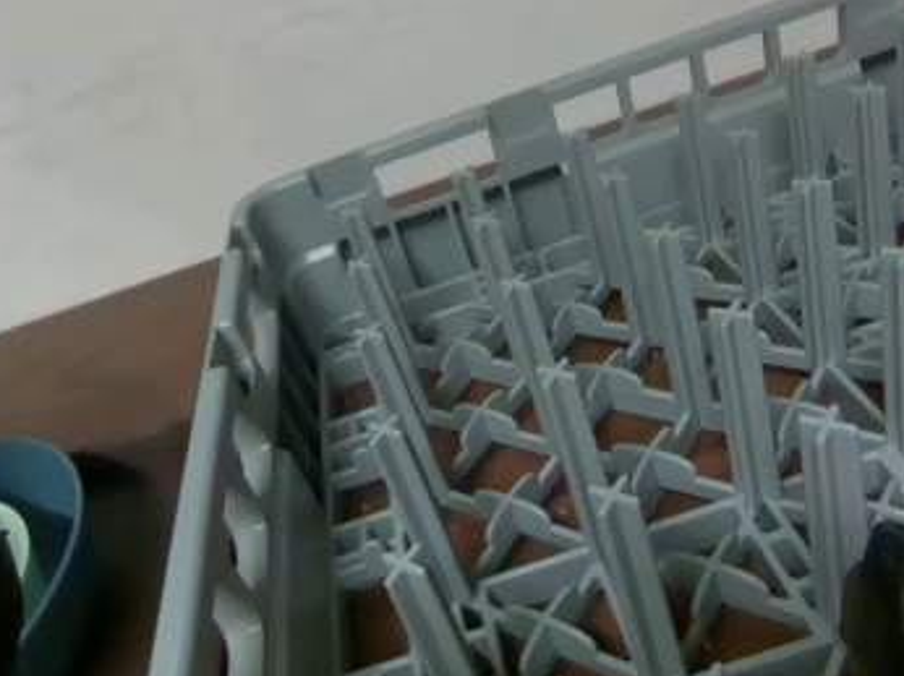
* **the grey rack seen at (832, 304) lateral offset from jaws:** 0.152 m right
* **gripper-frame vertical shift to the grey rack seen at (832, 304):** 0.064 m down
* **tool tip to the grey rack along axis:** 0.214 m
